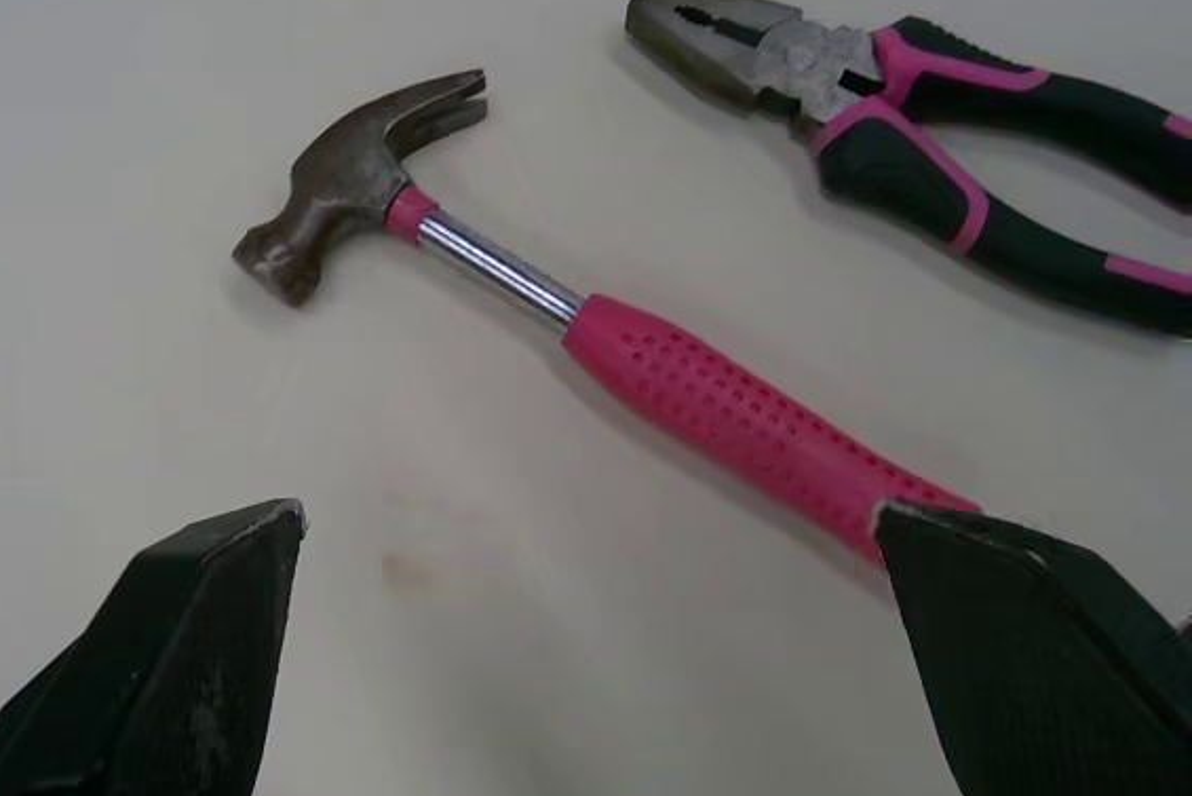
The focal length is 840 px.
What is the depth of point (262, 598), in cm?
8.7
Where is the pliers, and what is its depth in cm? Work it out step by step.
Position in the image: (851, 89)
Edge pixels: (893, 217), (957, 38)
Apparent span = sqrt((957 - 893)**2 + (217 - 38)**2) = 190 px
Physical span ~ 4.6 cm
Distance from the camera = focal length * physical span / apparent span = 840 * 4.6 / 190 = 20.3 cm
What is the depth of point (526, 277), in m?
0.20
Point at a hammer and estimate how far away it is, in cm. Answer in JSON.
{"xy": [351, 180], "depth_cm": 19.6}
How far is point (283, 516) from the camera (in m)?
0.10
